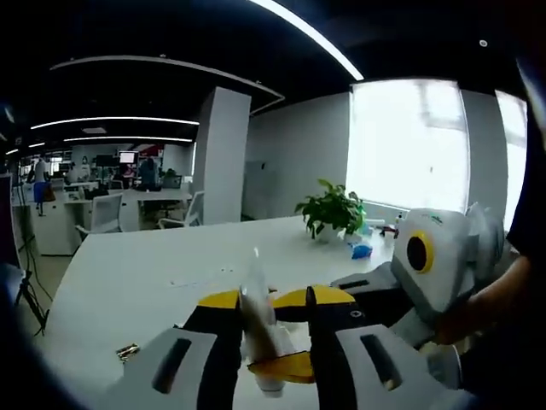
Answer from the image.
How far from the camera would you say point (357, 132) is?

The camera is 227.3 centimetres from point (357, 132).

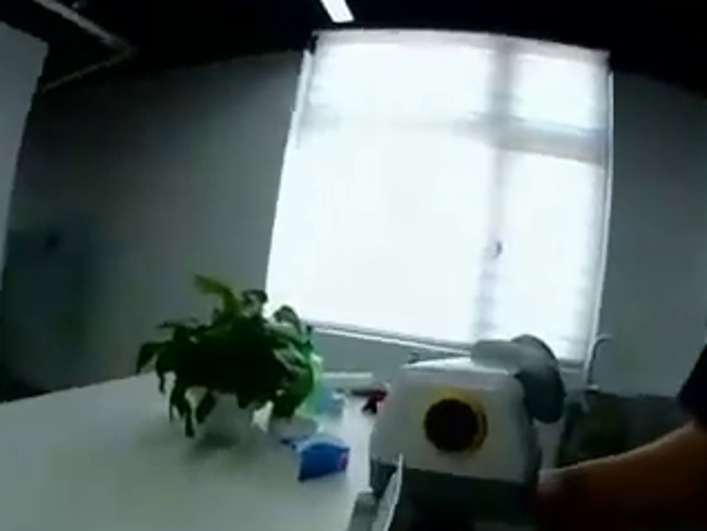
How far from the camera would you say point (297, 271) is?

The camera is 260.4 centimetres from point (297, 271).

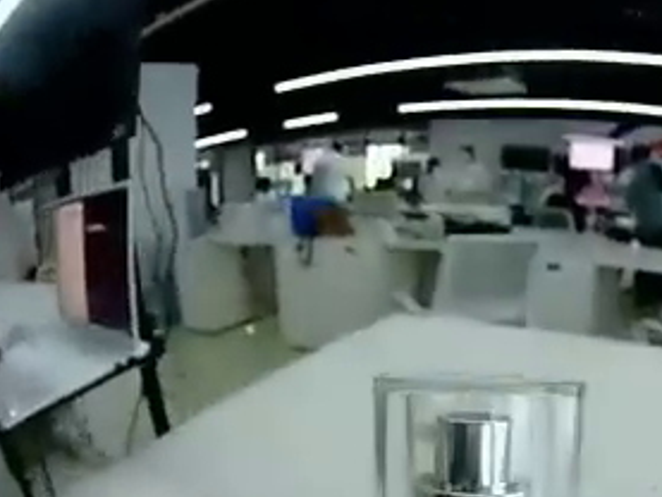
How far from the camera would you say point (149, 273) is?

The camera is 418.3 centimetres from point (149, 273).

